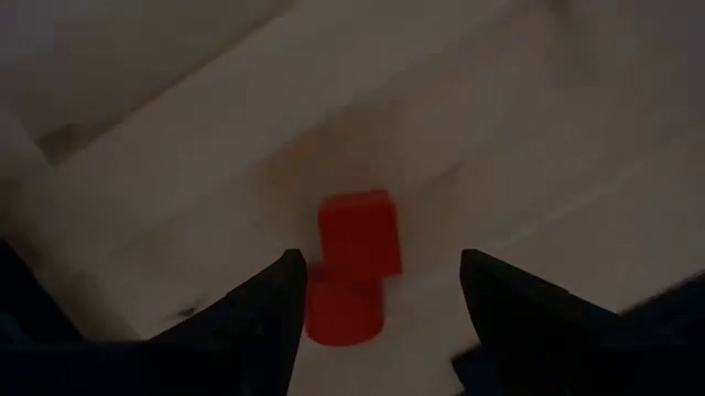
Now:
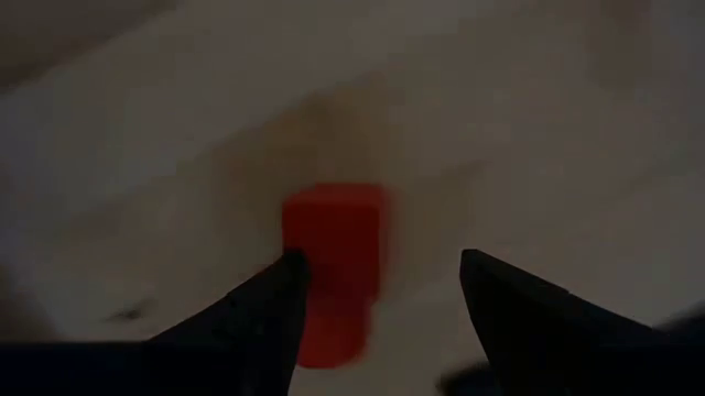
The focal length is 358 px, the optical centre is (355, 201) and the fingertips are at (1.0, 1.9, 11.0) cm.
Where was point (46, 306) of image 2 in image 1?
[120, 306]
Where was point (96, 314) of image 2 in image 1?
[161, 311]
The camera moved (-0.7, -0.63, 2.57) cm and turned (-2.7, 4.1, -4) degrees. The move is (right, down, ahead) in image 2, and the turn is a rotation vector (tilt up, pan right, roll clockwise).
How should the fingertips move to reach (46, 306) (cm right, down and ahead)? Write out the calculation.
Match in image 1: (120, 306)
Lens distortion: small
Without the rotation = (120, 306) rotated by (2.7, -4.1, 4) degrees = (78, 275)
Disparity in x = 78 − 46 = 32 px
Pixels from centre = 78 − 355 = -277 px
Depth = (focal length × move right − pixels from centre × move ahead) ÷ disparity = (358 × (-0.7) − (-277) × 2.57) ÷ 32 = (-250.6 − (-711.89)) ÷ 32 = 461.29 ÷ 32 = 14.4 cm
Right of the camera ≈ -12.6 cm
Down from the camera ≈ 4.3 cm
Offset = (right, down, depth) − fingertips = (-12.6, 4.3, 14.4) − (1.0, 1.9, 11.0) = (-13.6, 2.4, 3.4) cm
Between the fingers? no
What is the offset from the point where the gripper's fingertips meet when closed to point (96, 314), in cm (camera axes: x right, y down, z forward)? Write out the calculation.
Match in image 1: (161, 311)
Lens distortion: small
Without the rotation = (161, 311) rotated by (2.7, -4.1, 4) degrees = (122, 282)
Disparity in y = 282 − 314 = -32 px
Pixels from centre = 282 − 201 = 81 px
Depth = (focal length × move down − pixels from centre × move ahead) ÷ disparity = (358 × (-0.63) − 81 × 2.57) ÷ (-32) = (-225.54 − 208.17) ÷ (-32) = -433.71 ÷ (-32) = 13.6 cm
Right of the camera ≈ -10.0 cm
Down from the camera ≈ 4.3 cm
Offset = (right, down, depth) − fingertips = (-10.0, 4.3, 13.6) − (1.0, 1.9, 11.0) = (-11.0, 2.4, 2.6) cm
Between the fingers? no
